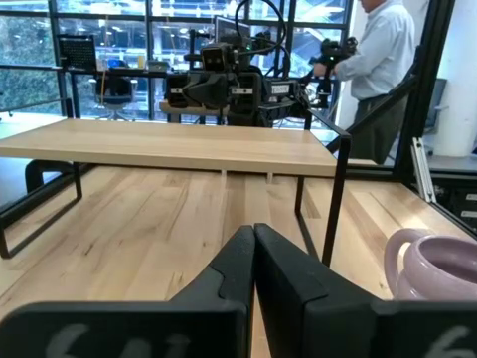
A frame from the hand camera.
Q: Along the image's horizontal axis, which side of the glossy purple mug located at (x=438, y=279) do the jaws fall on?
[A] left [B] right
A: [A]
Q: Choose right or left: which side of the handle located at (x=404, y=234) is the gripper on in the image?
[A] right [B] left
A: [B]
Q: Suppose the gripper extends 50 mm forward. Do the fingertips end up short of the point level with the glossy purple mug located at (x=438, y=279)?
[A] No [B] Yes
A: [B]
